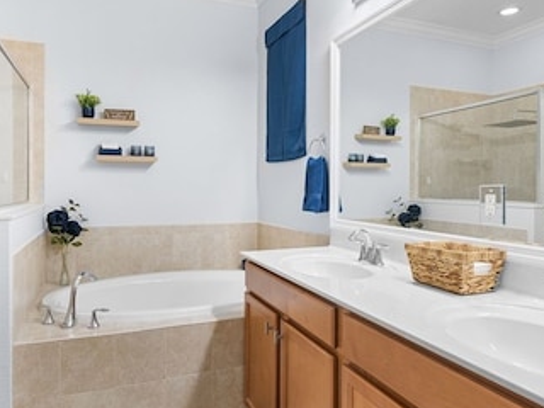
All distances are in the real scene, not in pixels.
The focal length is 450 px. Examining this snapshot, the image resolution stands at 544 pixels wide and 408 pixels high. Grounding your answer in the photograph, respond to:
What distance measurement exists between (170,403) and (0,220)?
1.10 metres

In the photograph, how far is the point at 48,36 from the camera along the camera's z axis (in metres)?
2.80

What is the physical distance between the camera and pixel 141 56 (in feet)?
9.91

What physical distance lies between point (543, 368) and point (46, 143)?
2807 millimetres

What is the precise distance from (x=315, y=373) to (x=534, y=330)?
26.2 inches

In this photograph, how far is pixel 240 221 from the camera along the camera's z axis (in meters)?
3.32

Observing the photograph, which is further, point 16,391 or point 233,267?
point 233,267

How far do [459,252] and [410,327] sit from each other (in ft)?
1.52

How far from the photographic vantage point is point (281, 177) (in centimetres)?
294

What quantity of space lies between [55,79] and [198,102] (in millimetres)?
926

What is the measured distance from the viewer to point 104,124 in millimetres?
2905

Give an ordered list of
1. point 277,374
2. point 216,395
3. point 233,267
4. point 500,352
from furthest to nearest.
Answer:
1. point 233,267
2. point 216,395
3. point 277,374
4. point 500,352

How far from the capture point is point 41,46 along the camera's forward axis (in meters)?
2.78

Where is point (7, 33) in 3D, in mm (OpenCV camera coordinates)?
(-1633, -1060, 2718)

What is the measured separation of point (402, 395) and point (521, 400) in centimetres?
34

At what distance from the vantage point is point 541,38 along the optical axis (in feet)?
4.27

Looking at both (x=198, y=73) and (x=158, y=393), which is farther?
(x=198, y=73)

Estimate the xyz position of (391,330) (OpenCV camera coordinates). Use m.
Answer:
(0.28, 0.30, 1.08)

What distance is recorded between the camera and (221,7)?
3207 millimetres

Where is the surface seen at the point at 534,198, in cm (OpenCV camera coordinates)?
(78, -2, 135)

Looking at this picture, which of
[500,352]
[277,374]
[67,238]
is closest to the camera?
[500,352]

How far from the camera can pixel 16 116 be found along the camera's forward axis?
2468 millimetres
